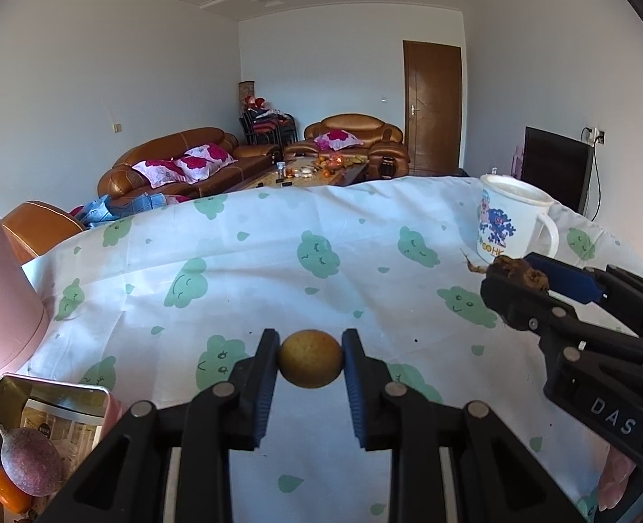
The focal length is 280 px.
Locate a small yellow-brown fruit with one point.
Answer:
[311,358]

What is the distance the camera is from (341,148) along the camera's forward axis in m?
3.097

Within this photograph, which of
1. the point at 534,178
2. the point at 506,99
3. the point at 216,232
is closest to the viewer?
the point at 216,232

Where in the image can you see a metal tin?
(16, 406)

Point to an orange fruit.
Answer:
(7, 492)

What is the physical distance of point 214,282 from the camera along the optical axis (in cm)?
26.5

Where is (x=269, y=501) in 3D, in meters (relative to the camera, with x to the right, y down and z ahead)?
(-0.025, 0.125, 0.102)

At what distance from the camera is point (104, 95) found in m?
1.629

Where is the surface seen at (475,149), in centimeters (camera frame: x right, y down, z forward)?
(213.8, -155.2, 317.1)

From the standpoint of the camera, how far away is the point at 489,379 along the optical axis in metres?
0.160

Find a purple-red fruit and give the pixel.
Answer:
(29, 462)

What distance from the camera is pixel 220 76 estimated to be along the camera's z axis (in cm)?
319.5

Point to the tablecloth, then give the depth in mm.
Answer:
[273, 275], 274 mm

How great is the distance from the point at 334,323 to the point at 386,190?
0.211 meters

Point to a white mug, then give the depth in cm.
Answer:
[510, 221], 24.9 cm

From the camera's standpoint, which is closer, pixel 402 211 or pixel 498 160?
pixel 402 211

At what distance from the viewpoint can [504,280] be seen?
113mm

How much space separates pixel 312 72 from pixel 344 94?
23.77 inches

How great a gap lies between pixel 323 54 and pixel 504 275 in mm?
4424

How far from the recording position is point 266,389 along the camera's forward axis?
0.084 meters

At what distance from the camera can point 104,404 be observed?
0.363 feet

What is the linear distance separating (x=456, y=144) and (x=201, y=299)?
14.310 feet

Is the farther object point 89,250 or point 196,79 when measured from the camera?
point 196,79
